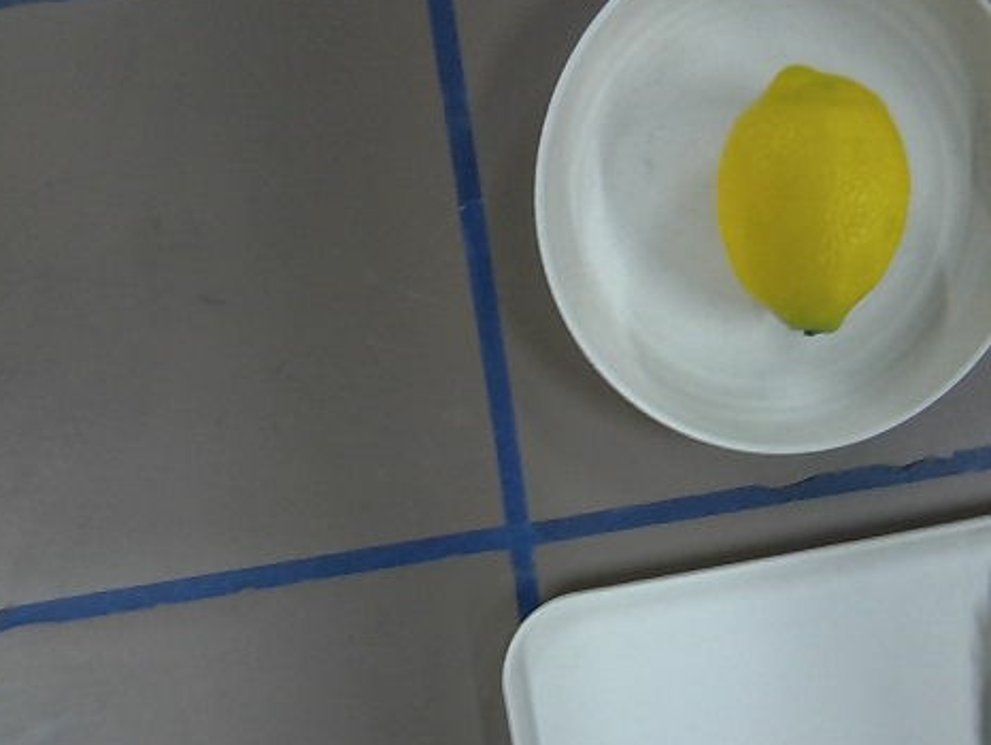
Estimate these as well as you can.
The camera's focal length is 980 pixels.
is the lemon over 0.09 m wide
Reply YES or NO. NO.
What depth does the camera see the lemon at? Approx. 0.337 m.
